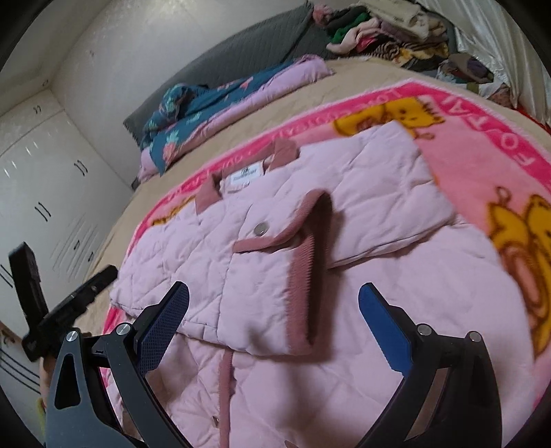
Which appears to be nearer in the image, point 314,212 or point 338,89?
point 314,212

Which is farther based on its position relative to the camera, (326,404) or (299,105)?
(299,105)

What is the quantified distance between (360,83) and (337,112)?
0.313m

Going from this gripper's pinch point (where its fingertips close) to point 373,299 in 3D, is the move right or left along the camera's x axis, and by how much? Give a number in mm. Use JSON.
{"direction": "right", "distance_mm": 47}

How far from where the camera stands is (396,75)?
529 mm

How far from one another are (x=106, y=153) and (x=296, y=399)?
313.4 centimetres

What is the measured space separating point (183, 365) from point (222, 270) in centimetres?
13.3

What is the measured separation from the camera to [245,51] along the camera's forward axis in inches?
53.05

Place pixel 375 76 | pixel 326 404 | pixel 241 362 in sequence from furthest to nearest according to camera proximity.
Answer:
pixel 375 76 → pixel 241 362 → pixel 326 404

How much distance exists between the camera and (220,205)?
0.277 metres

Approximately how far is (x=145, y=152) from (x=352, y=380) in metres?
1.740

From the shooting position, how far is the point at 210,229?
0.831 ft

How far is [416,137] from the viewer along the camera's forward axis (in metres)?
0.280

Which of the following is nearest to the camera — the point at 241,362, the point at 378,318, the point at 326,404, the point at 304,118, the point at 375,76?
the point at 378,318

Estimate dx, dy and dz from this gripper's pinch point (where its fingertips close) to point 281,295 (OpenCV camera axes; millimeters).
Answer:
(3, 11, 11)

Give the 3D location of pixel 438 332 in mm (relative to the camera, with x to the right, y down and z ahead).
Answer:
(121, 78, 106)

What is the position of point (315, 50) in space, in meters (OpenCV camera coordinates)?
(0.352, -1.495, 1.316)

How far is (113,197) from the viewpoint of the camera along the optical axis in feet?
6.988

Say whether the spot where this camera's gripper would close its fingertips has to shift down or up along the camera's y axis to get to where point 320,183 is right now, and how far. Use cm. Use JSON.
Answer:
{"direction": "up", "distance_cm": 8.6}

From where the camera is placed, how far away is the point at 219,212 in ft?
0.863

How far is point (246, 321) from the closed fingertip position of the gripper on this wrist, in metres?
0.045

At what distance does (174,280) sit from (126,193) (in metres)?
2.921

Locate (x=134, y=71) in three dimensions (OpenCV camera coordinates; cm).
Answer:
(-150.0, -164.9, 140.7)

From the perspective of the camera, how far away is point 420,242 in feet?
0.520

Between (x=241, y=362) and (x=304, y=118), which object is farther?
(x=304, y=118)

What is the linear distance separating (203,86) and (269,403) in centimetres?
206.7

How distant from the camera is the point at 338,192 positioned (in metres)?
0.219
